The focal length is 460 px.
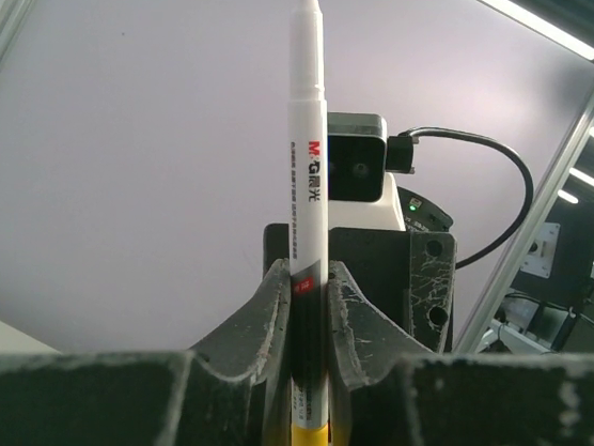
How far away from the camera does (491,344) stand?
1.05 m

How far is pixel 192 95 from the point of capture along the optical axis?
86.9cm

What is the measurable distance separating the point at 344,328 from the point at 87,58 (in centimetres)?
94.1

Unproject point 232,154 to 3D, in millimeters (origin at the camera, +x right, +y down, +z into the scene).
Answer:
(-121, -129, 869)

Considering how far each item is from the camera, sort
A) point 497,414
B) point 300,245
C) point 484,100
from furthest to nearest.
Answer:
point 484,100 > point 300,245 > point 497,414

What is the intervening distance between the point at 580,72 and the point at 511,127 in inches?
6.87

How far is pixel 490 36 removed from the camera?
85.3cm

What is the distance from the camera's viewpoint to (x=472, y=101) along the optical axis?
0.85 meters

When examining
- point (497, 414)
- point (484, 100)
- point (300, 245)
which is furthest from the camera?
point (484, 100)

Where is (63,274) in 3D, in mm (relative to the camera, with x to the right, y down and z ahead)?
(-440, 96, 882)

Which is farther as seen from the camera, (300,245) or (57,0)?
(57,0)

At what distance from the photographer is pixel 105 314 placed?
881mm

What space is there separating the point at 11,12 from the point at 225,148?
1.526 ft

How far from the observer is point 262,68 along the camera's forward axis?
864 mm

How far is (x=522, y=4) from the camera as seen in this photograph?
8.538ft

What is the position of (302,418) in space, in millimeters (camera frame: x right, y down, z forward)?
(2, 52, 123)

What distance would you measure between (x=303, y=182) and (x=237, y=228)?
768 mm

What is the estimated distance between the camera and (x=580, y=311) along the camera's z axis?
0.81 m

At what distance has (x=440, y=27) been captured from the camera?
0.85 m

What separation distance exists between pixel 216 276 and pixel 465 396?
0.86 m

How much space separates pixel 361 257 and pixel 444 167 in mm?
695

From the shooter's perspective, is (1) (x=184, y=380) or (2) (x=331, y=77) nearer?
(1) (x=184, y=380)
